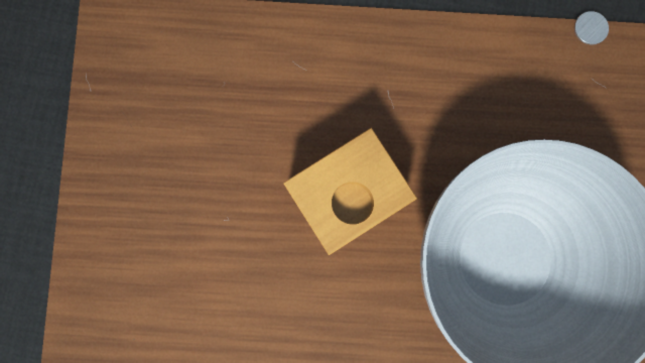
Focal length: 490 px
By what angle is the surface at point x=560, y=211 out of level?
46°

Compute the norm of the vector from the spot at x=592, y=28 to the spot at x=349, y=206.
22 cm

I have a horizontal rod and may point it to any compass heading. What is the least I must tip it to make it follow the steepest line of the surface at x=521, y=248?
0°

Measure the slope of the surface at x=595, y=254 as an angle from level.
51°

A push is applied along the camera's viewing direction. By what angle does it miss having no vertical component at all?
84°

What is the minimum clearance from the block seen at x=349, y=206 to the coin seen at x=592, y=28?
17 cm

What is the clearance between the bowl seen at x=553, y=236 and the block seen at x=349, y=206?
1 cm

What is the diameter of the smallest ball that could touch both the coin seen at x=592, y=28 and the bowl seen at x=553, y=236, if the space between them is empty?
11 cm

